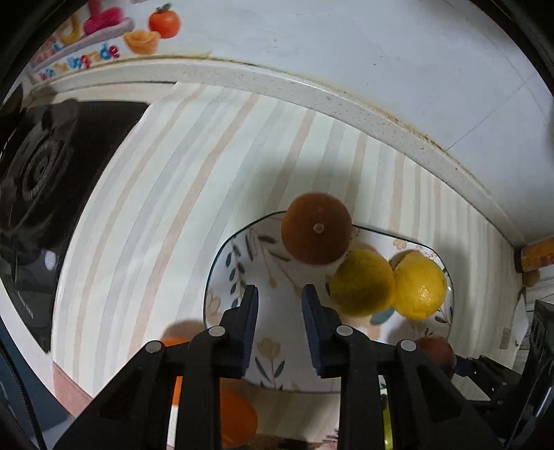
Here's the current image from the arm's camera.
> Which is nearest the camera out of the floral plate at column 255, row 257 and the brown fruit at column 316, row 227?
the brown fruit
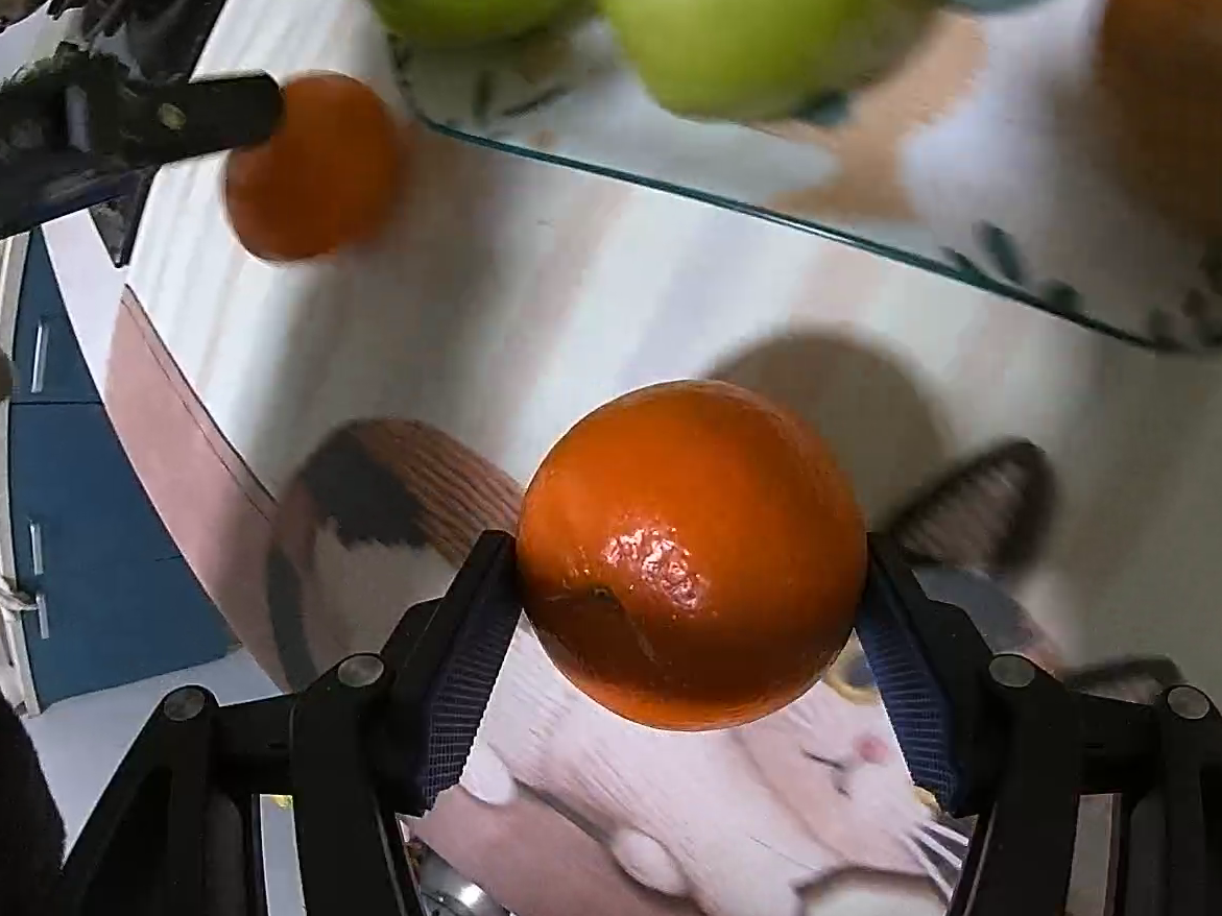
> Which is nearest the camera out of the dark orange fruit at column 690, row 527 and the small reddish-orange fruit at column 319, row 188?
the dark orange fruit
